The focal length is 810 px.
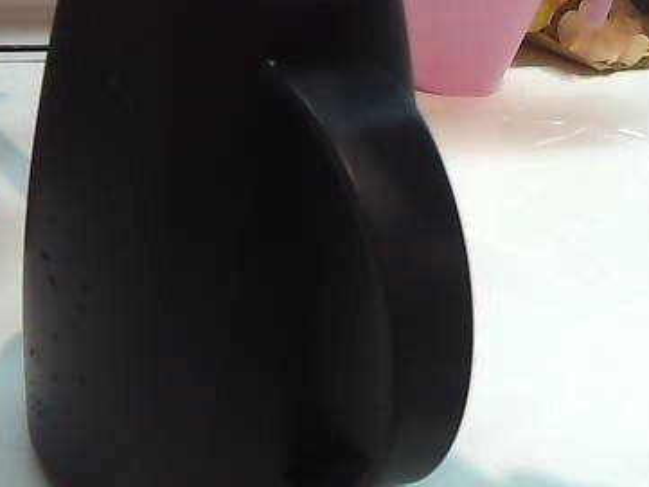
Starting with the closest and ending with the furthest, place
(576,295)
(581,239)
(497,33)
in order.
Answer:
(576,295) < (581,239) < (497,33)

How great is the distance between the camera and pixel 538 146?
0.549m

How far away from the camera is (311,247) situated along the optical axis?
201mm

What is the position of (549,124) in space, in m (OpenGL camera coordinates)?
(0.162, 0.086, -0.583)

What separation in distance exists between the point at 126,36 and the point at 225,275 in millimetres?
58

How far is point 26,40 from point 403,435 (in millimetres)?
518

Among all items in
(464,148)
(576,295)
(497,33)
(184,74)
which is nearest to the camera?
(184,74)

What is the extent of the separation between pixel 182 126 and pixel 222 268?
0.034 m

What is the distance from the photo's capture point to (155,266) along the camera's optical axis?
206mm

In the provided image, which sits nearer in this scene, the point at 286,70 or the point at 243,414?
the point at 286,70

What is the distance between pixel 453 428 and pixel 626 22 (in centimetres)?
64.8

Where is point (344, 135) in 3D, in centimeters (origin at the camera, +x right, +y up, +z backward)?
(0.4, 2.3, -17.5)

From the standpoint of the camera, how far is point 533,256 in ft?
1.387

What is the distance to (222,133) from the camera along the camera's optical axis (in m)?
0.193

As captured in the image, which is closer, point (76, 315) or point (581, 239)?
point (76, 315)

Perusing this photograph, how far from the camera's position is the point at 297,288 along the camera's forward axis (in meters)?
0.204

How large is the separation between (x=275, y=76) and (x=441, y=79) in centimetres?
44.7

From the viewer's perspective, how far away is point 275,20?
18.7 cm

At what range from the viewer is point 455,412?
7.16 inches

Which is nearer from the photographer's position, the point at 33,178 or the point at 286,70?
the point at 286,70

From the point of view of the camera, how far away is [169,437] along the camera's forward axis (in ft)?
0.734

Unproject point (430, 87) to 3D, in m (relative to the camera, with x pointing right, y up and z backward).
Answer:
(0.080, 0.117, -0.620)

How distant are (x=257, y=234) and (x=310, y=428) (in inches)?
2.33
